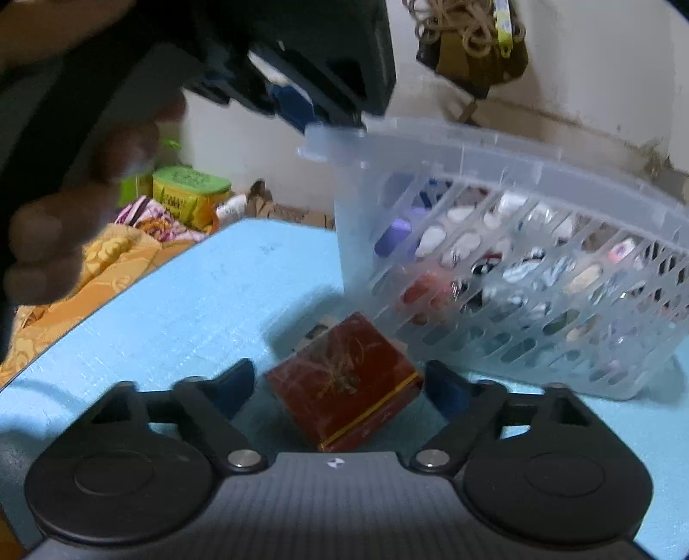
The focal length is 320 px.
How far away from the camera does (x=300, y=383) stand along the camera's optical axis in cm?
11.8

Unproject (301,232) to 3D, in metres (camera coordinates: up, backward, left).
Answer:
(0.060, -0.340, 0.042)

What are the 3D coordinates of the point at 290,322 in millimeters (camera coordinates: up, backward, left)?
(-23, -217, 35)

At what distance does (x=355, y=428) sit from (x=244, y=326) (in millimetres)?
127

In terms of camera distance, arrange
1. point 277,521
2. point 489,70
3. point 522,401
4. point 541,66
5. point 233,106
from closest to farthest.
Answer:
point 277,521 < point 522,401 < point 489,70 < point 541,66 < point 233,106

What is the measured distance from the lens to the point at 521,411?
76mm

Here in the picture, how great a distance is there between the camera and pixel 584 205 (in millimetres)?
105

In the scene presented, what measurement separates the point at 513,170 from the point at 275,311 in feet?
0.579

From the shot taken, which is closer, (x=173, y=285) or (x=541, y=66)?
(x=173, y=285)

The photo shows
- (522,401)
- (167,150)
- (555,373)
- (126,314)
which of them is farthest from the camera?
(167,150)

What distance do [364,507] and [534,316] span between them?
14.1cm

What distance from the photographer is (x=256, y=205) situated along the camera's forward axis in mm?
1013

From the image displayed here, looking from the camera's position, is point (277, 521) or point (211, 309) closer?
point (277, 521)

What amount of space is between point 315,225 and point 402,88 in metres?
0.504

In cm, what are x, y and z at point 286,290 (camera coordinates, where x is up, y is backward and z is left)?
(-0.1, -24.9, 4.3)

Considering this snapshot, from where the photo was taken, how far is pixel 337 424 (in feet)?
0.357

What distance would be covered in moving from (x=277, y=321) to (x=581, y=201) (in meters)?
0.193

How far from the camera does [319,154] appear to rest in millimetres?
156

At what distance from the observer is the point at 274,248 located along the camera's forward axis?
31.0 centimetres

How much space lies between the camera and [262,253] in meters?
0.299

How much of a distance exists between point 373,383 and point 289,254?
20.4 cm

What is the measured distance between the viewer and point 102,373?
0.159 meters
